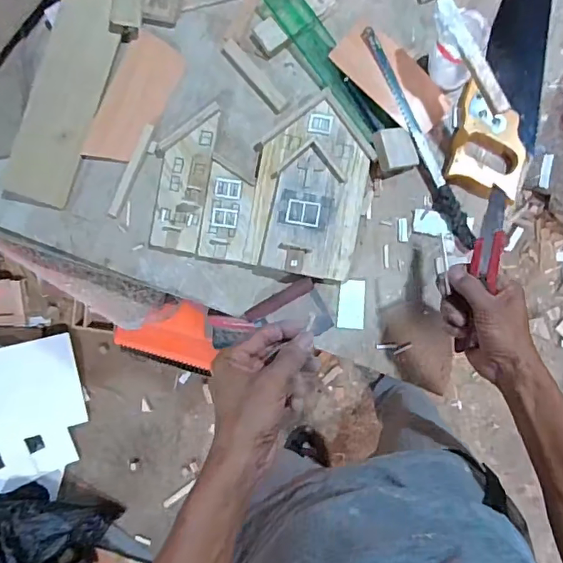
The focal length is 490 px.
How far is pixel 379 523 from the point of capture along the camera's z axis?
0.365 m

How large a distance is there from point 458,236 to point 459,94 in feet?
0.626

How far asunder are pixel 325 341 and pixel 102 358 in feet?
3.358

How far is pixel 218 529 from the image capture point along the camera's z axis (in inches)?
15.09

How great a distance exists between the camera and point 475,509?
40.3 cm

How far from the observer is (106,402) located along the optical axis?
150.8 centimetres

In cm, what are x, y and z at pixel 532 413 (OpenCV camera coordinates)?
(23.3, 12.1, 43.8)

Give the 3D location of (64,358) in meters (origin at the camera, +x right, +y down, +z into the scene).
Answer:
(-0.622, 0.219, 1.494)

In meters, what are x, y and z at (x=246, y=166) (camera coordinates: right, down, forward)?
(-0.045, -0.157, 0.661)

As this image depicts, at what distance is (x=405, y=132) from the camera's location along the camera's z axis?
62.1 centimetres

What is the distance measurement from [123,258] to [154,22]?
0.333 m

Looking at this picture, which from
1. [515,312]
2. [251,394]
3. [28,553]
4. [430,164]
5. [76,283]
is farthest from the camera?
[28,553]

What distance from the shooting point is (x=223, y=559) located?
15.05 inches

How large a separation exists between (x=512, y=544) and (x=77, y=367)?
1362 mm

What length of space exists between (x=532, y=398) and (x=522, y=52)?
0.447 metres

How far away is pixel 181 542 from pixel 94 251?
45.1 centimetres

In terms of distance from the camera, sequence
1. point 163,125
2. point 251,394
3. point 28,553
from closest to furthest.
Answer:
point 251,394 < point 163,125 < point 28,553

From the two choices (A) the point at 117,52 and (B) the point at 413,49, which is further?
(A) the point at 117,52

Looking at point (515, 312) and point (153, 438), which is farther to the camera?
point (153, 438)

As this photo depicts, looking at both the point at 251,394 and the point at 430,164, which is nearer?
the point at 251,394

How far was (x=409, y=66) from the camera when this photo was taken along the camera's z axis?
0.619 meters

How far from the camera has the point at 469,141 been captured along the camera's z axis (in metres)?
0.615

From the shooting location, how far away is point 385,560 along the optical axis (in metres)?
0.315
